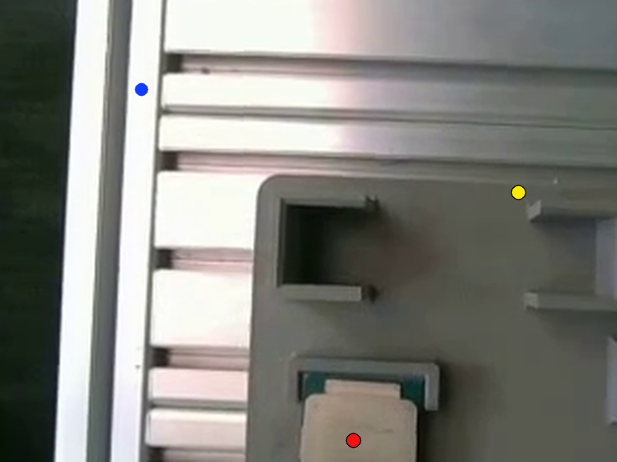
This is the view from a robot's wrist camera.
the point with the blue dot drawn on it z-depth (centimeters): 34.9
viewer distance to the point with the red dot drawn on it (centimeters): 30.7
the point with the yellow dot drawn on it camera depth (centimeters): 31.6
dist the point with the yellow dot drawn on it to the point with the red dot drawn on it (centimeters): 11.5
